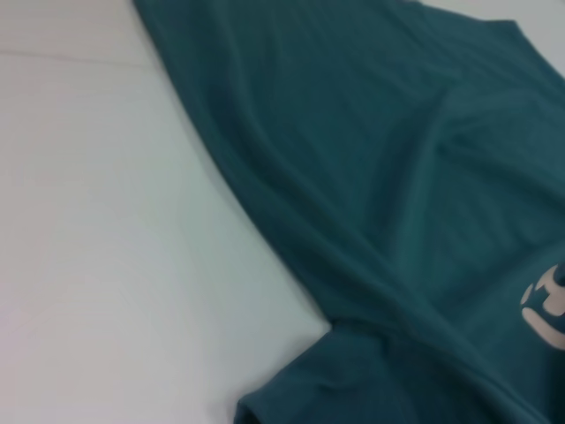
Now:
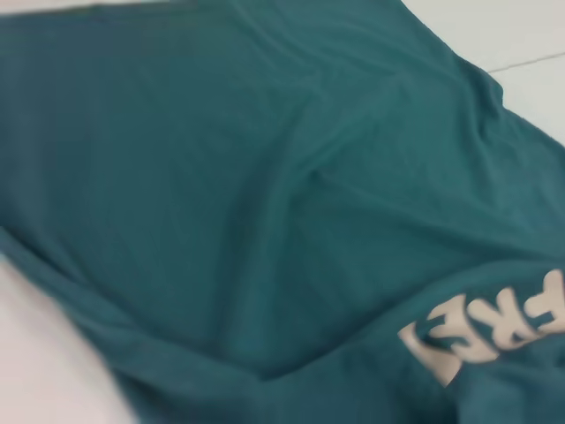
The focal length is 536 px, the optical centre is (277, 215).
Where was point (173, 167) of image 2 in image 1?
[342, 96]
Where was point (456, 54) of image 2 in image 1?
out of view
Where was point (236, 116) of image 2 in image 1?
[392, 77]
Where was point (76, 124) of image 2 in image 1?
[265, 43]
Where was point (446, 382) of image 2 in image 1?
out of view
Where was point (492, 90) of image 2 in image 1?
out of view
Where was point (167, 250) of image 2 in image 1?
[340, 150]
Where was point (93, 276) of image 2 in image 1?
[284, 147]
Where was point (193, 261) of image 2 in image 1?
[362, 164]
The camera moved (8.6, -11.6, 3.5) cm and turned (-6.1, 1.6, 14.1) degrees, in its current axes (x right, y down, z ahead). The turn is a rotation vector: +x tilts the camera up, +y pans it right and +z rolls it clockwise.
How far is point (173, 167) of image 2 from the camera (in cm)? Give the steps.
Match in image 1: (342, 96)
Lens distortion: small
Without the rotation = (342, 96) rotated by (6.1, -1.6, -14.1) degrees = (290, 24)
Disparity in y = 24 - 167 = -143 px
Pixels from centre = 24 - 215 = -191 px
Depth = (focal length · move down - pixels from centre · move ahead) / disparity = (536 · (-11.6) - (-191) · 3.5) / (-143) = (-6217.6 - (-668.5)) / (-143) = -5549.1 / (-143) = 38.8 cm
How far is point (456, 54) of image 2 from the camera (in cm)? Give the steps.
Match in image 1: out of view, so can't triangulate
Depth by eye ≈ 58.7 cm
